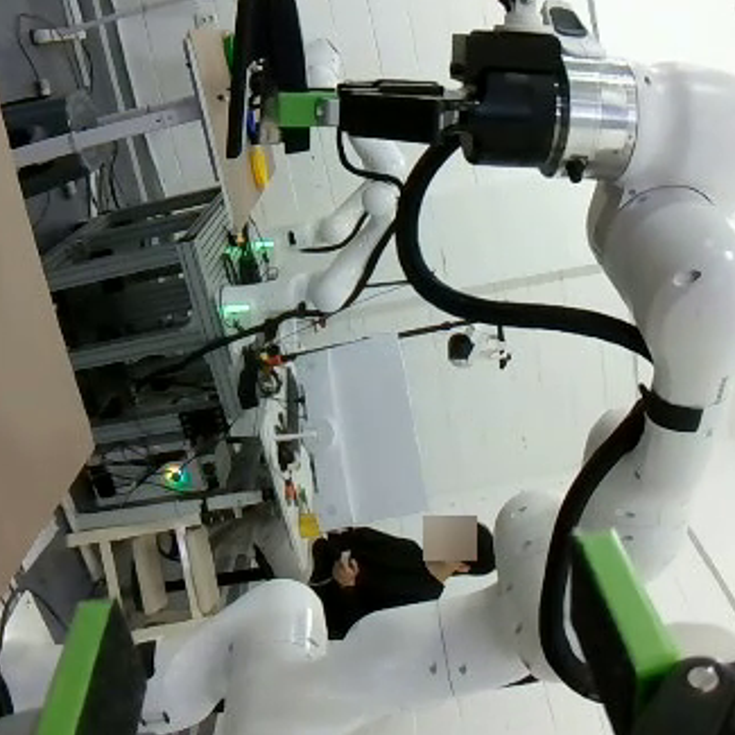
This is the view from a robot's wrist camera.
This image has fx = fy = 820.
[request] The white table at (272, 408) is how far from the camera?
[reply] 2.760 m
